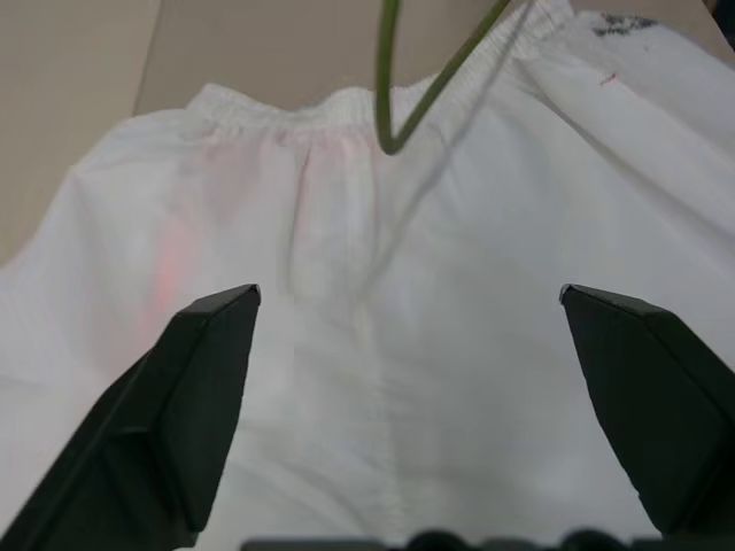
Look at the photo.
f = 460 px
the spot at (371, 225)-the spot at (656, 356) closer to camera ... the spot at (656, 356)
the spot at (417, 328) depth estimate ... 7.8 inches
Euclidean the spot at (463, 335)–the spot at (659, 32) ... 6.5 inches
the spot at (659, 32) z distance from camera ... 8.0 inches
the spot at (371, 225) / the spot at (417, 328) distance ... 2.2 inches
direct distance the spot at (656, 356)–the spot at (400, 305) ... 5.3 inches
